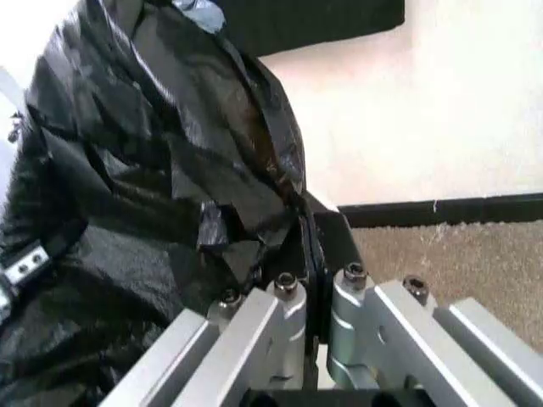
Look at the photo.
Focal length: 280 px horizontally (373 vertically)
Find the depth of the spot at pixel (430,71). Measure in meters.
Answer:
roughly 0.373 meters
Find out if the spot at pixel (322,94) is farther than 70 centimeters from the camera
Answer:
no
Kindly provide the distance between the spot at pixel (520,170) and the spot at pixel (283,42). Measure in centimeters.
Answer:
roughly 41.1 centimeters
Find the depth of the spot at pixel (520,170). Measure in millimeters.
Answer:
roughly 434 millimeters
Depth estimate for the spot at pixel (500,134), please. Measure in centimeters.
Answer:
roughly 40.4 centimeters
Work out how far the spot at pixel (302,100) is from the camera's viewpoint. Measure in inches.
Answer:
roughly 17.8 inches
